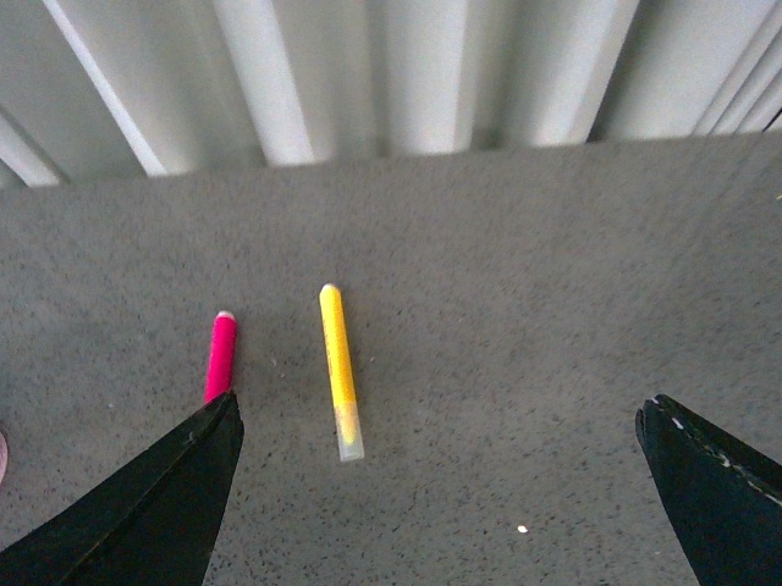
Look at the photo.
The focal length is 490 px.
The axial distance from the jaws to the pink pen at 224,330 is 0.23 meters.
The horizontal offset in the image from the tool tip to the pink pen at 224,330 is 0.14 meters left.
